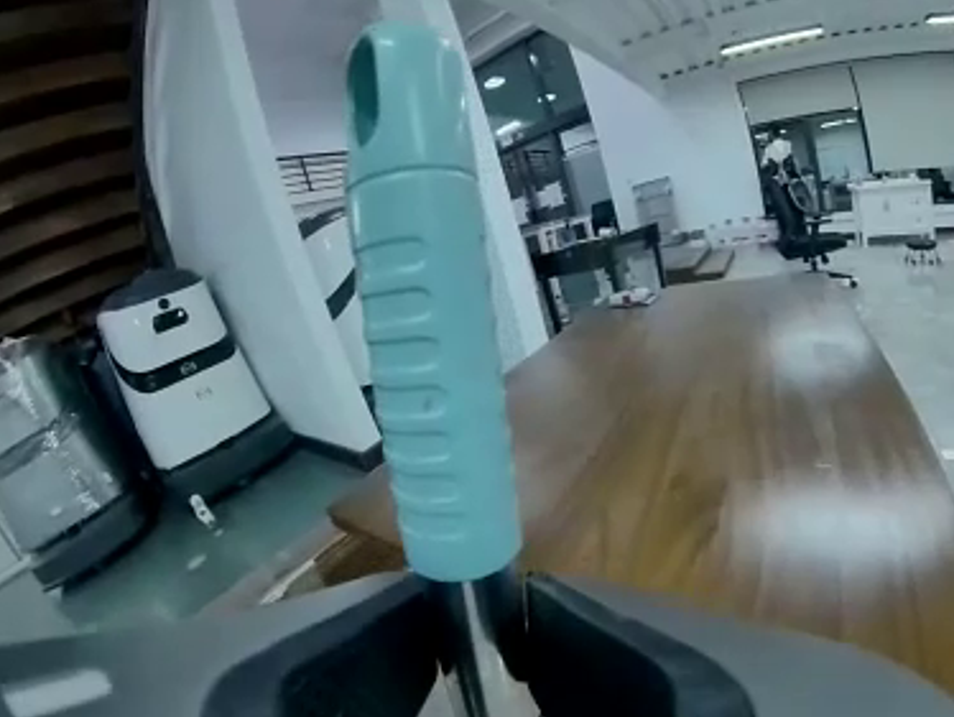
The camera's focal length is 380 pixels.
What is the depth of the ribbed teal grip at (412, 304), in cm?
7.8
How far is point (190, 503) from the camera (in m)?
1.45
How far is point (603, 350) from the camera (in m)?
0.69
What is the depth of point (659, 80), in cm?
438.0
